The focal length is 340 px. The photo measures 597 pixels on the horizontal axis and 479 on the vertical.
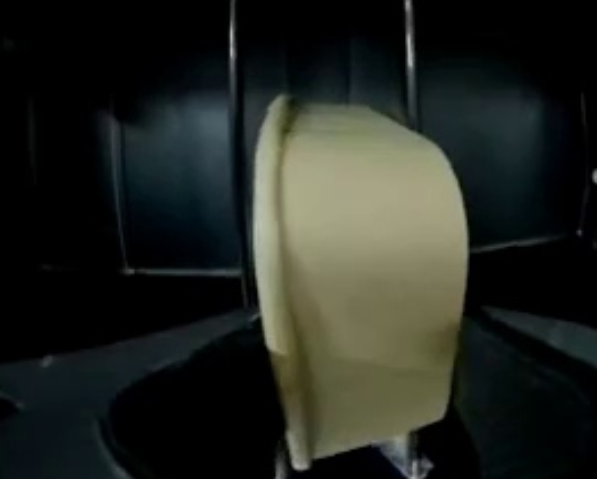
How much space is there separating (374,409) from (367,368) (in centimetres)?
1.6

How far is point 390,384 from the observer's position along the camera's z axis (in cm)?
9.4

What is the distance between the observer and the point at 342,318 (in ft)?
0.284

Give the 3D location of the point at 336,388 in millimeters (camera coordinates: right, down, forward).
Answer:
(9, 40, 94)

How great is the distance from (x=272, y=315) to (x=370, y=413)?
43mm

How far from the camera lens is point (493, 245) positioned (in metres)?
0.362

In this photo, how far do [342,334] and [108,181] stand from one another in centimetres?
36.5

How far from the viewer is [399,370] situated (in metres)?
0.093

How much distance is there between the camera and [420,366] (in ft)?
0.303

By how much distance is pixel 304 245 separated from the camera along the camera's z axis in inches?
3.23

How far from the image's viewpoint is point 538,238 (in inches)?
13.96

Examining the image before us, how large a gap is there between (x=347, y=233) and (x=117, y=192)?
360 mm

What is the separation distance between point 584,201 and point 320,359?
41.9 cm

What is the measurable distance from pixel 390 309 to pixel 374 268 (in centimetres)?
1.2

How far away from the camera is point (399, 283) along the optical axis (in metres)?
0.084

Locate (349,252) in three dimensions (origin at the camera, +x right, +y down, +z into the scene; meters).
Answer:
(0.012, 0.003, 0.083)

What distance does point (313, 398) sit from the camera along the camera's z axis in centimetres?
9.4

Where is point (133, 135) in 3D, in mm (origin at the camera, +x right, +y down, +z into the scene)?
(-178, -101, 347)
